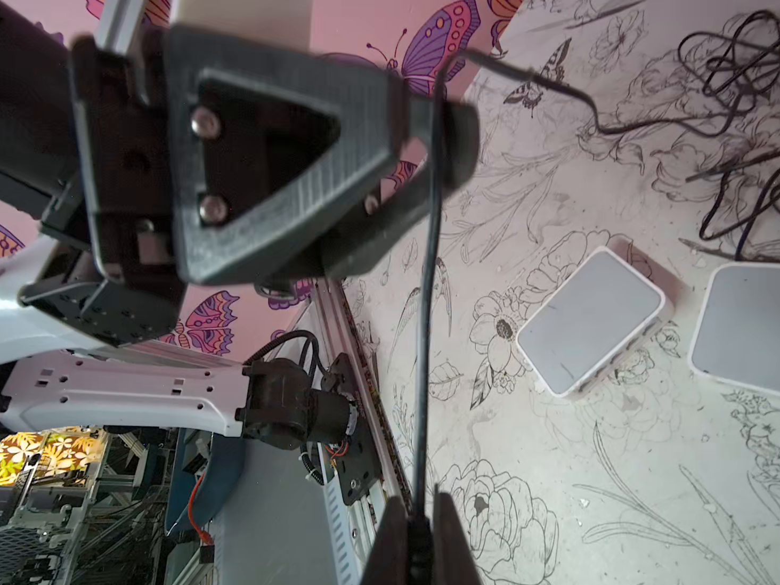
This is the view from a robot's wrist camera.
Turning the photo 90 degrees so its right edge becomes the bottom, would the switch be above or below the gripper? -> below
Which half of the photo should I crop off to keep the switch, right or left? -> left
